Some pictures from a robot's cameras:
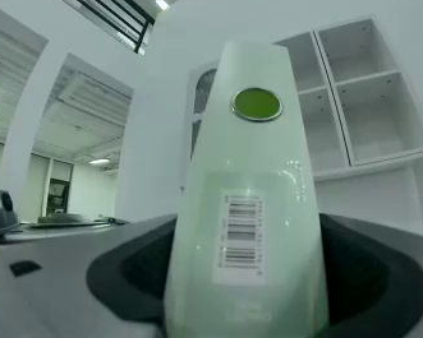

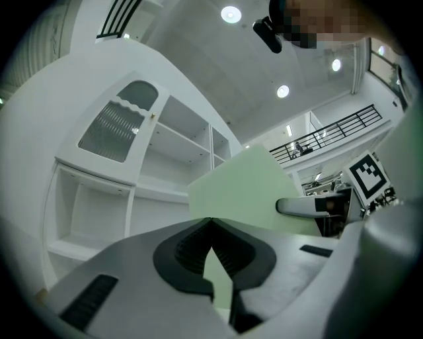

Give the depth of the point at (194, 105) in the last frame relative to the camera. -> ~127.1 cm
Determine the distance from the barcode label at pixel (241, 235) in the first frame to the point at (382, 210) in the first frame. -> ~86.2 cm
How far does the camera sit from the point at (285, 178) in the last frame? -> ~16.2 cm
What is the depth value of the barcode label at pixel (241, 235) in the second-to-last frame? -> ~8.6 cm
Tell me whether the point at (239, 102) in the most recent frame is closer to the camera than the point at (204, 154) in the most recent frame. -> Nope
